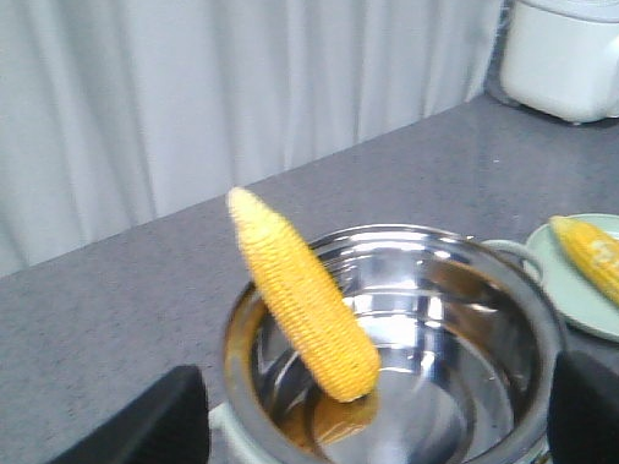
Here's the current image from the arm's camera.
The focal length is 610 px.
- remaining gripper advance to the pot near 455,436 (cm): 28.2
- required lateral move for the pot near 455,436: right
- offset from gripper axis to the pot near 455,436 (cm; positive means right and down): 6.4, 24.0
